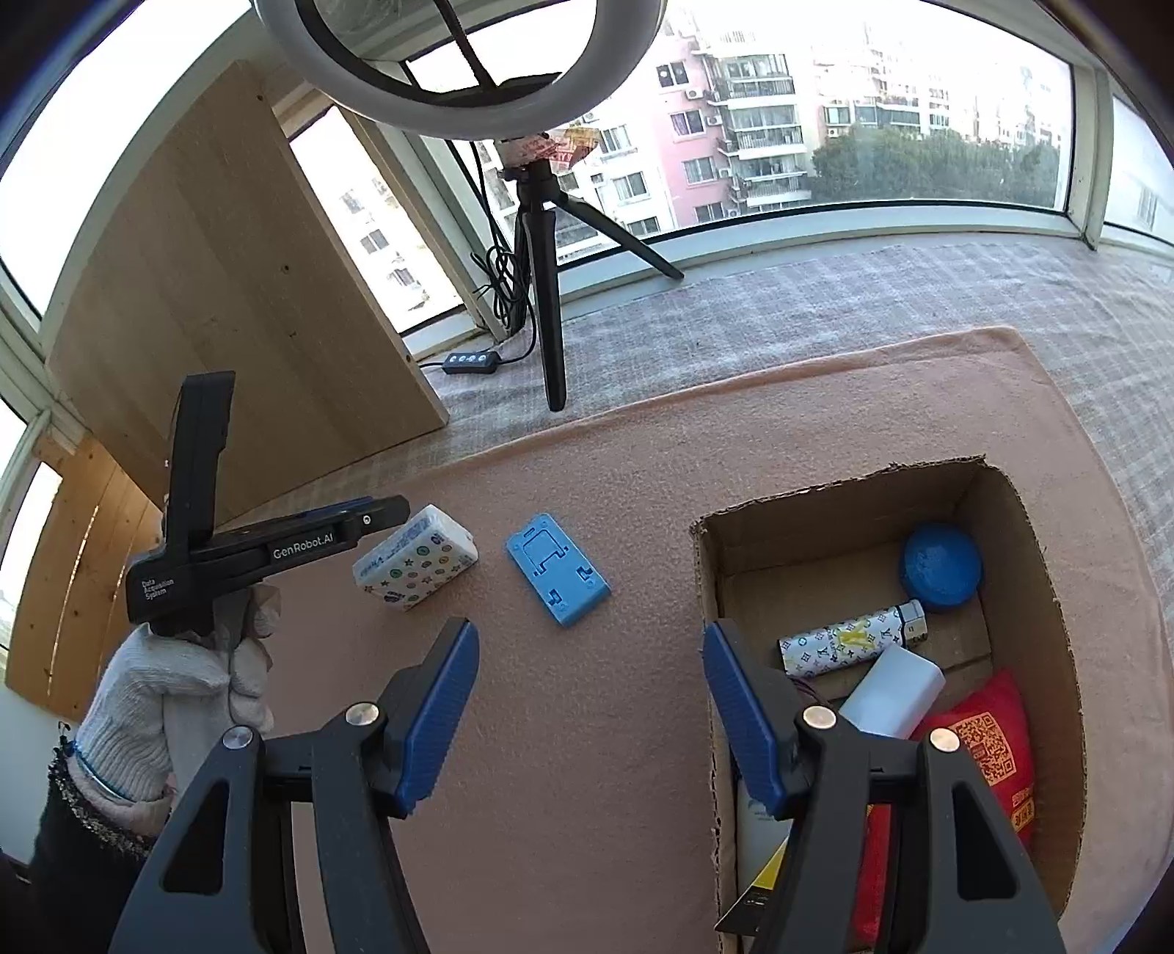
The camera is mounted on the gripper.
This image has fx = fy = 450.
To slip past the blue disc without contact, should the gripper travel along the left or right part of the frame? Left.
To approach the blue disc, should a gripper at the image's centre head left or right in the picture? Right.
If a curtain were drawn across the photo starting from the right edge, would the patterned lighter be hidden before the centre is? Yes.
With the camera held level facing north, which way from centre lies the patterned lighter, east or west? East.
